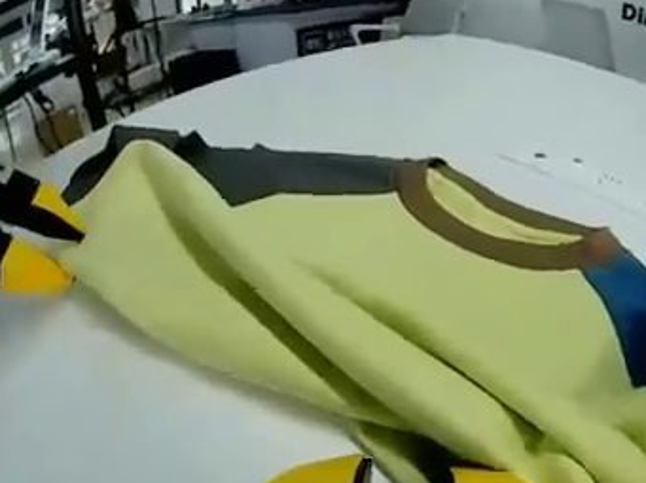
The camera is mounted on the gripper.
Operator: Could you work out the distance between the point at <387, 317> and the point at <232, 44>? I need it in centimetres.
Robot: 246.7 cm
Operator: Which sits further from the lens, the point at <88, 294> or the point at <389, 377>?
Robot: The point at <88, 294>
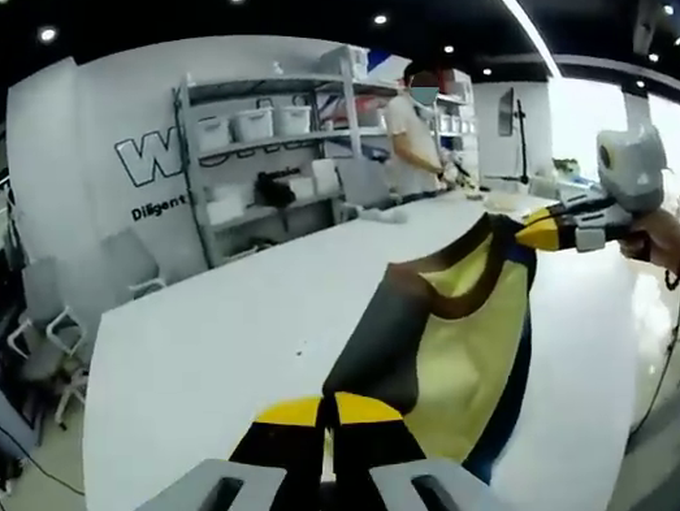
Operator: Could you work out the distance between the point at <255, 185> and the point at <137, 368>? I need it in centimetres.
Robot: 208.7 cm
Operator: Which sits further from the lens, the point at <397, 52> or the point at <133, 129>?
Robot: The point at <397, 52>
